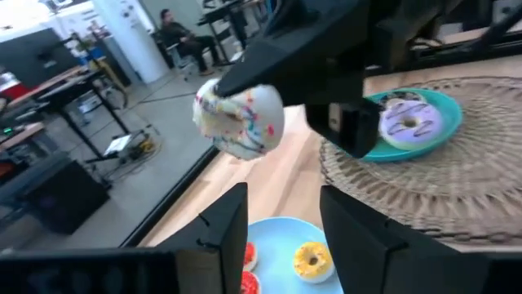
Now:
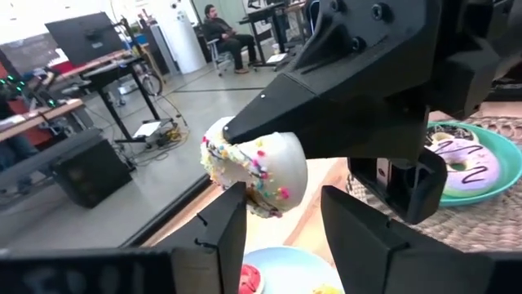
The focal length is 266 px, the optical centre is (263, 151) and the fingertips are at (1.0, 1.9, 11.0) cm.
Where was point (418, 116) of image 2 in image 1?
[359, 68]
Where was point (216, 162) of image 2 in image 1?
[209, 116]
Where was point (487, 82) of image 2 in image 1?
[403, 41]
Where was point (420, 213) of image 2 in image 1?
[364, 147]
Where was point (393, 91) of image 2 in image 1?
[342, 49]
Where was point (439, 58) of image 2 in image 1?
[371, 22]
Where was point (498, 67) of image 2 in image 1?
[411, 29]
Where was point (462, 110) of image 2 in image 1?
[388, 61]
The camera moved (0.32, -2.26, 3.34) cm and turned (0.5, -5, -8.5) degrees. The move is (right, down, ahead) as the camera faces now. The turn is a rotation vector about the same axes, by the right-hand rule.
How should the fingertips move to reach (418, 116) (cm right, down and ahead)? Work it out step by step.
In image 1: (359, 68)
Lens distortion: small
Corrected for the turn = (359, 68) rotated by (-0.5, 5, 8.5) degrees = (397, 85)
Disparity in y = 85 - 116 = -31 px
Pixels from centre = 85 - 151 = -66 px
Depth = (focal length × move down - pixels from centre × move ahead) / disparity = (266 × (-2.26) - (-66) × 3.34) / (-31) = (-601.16 - (-220.44)) / (-31) = -380.72 / (-31) = 12.3 cm
Right of the camera = (x - centre x) × depth / focal length = (418 - 263) × 12.3 / 266 = 7.2 cm
Down from the camera = (y - centre y) × depth / focal length = (116 - 151) × 12.3 / 266 = -1.6 cm
Offset = (right, down, depth) - fingertips = (7.2, -1.6, 12.3) - (1.0, 1.9, 11.0) = (6.2, -3.5, 1.3) cm
Between the fingers? no
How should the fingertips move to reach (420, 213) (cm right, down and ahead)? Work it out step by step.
In image 1: (364, 147)
Lens distortion: small
Corrected for the turn = (364, 147) rotated by (-0.5, 5, 8.5) degrees = (391, 167)
Disparity in y = 167 - 213 = -46 px
Pixels from centre = 167 - 151 = 16 px
Depth = (focal length × move down - pixels from centre × move ahead) / disparity = (266 × (-2.26) - 16 × 3.34) / (-46) = (-601.16 - 53.44) / (-46) = -654.6 / (-46) = 14.2 cm
Right of the camera = (x - centre x) × depth / focal length = (420 - 263) × 14.2 / 266 = 8.4 cm
Down from the camera = (y - centre y) × depth / focal length = (213 - 151) × 14.2 / 266 = 3.3 cm
Offset = (right, down, depth) - fingertips = (8.4, 3.3, 14.2) - (1.0, 1.9, 11.0) = (7.4, 1.4, 3.2) cm
Between the fingers? no
